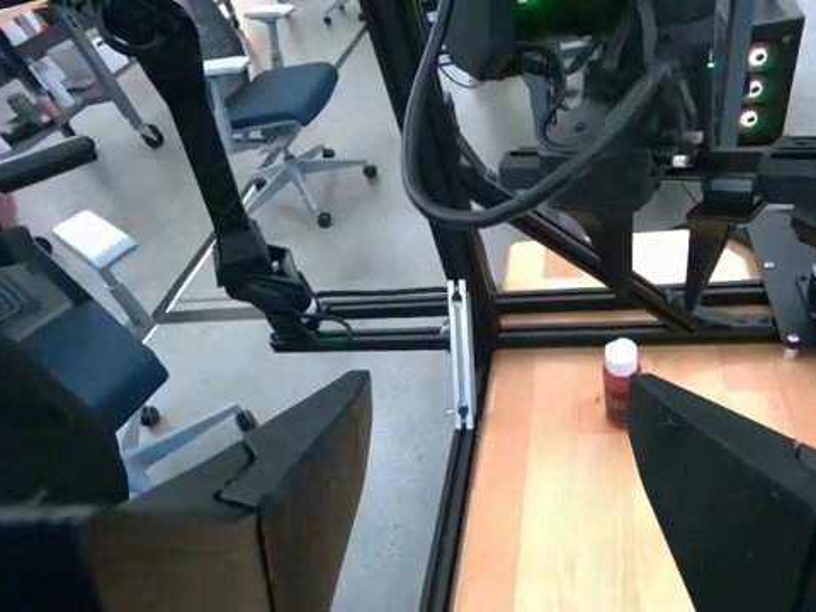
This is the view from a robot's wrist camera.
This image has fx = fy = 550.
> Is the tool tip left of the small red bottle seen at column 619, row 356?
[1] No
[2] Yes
[2]
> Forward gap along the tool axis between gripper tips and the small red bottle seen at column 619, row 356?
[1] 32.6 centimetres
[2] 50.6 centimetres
[1]
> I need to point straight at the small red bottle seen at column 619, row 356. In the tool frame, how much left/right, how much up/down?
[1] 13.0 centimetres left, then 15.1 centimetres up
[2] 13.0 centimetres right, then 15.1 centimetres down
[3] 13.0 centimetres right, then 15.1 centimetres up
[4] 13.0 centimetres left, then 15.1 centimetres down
[2]
